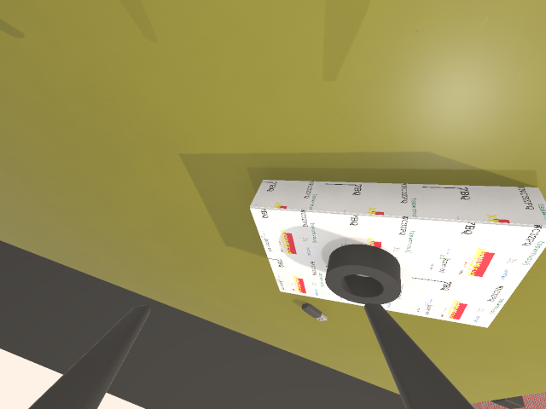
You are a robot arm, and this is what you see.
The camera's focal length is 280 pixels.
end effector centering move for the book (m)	right: 0.099; up: 0.004
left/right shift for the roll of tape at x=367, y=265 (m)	right: 0.072
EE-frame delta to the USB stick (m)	right: 0.061; down: 0.187; forward: 0.201
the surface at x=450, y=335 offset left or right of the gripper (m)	right: 0.213
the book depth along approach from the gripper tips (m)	0.070
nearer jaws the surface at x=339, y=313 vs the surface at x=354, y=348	surface at x=339, y=313
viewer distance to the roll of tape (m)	0.194
